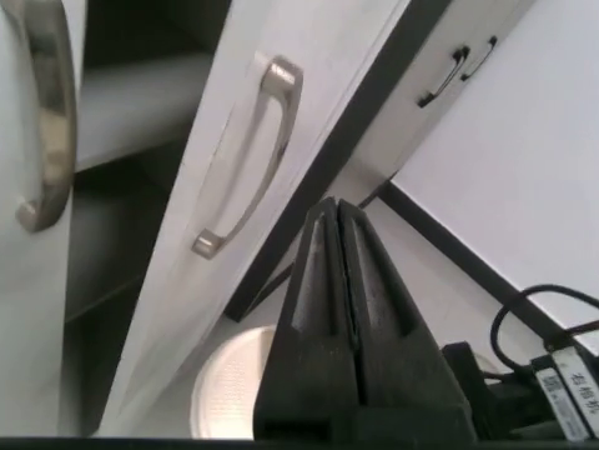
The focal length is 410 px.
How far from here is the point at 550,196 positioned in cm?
96.2

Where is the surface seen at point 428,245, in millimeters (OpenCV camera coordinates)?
(370, 58, 1163)

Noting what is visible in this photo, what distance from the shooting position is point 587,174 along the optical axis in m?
0.908

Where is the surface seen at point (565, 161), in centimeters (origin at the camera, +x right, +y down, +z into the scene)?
(61.1, -14.5, 92.2)

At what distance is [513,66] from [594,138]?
0.235m

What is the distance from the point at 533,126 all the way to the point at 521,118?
0.034m

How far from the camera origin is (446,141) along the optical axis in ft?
3.451

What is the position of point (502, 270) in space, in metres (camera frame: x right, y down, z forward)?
(0.553, 0.124, 1.100)

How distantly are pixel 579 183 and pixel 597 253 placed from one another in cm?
17.8

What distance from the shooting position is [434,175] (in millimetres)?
1100

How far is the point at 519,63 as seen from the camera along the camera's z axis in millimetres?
897

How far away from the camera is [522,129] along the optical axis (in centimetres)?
94.6

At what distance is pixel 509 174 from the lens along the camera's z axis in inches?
39.29

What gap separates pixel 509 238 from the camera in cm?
105.5

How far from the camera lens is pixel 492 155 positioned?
1005 mm
